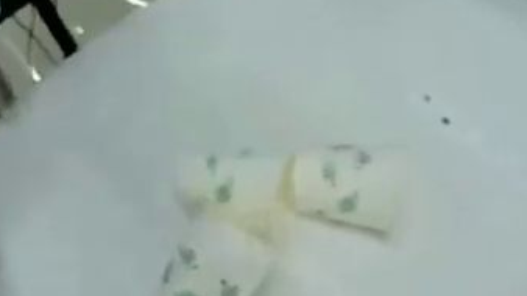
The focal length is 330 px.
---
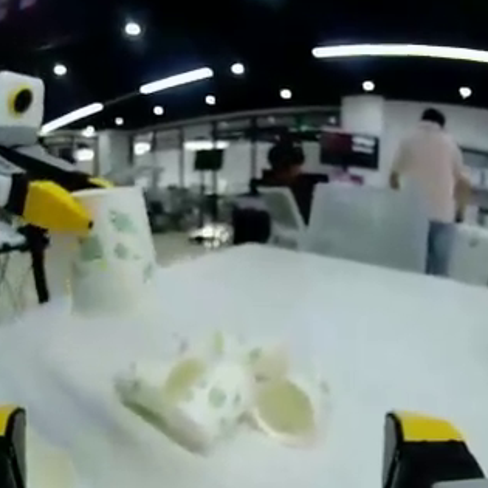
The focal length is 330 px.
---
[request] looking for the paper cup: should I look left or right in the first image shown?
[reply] right
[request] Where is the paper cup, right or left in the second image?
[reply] left
